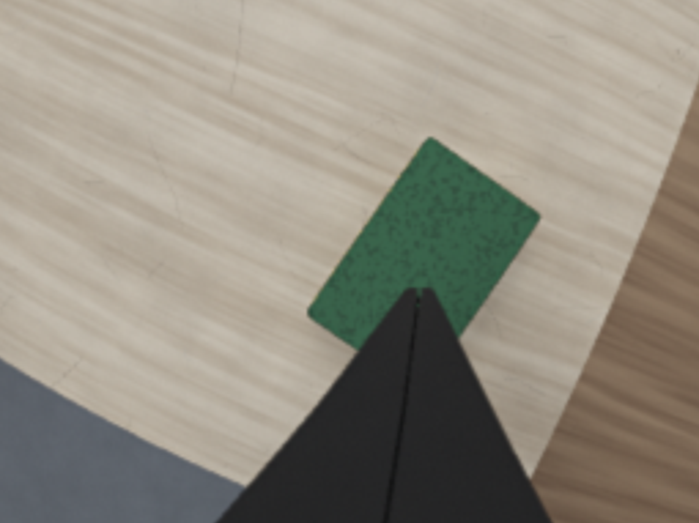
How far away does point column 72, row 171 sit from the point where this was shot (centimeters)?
28.4 centimeters
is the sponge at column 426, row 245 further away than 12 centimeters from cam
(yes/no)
yes
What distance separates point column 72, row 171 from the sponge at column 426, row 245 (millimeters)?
166 millimeters
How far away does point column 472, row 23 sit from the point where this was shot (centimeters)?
27.1 centimeters
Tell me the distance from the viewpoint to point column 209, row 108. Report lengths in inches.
11.0 inches
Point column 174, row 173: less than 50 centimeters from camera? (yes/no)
yes
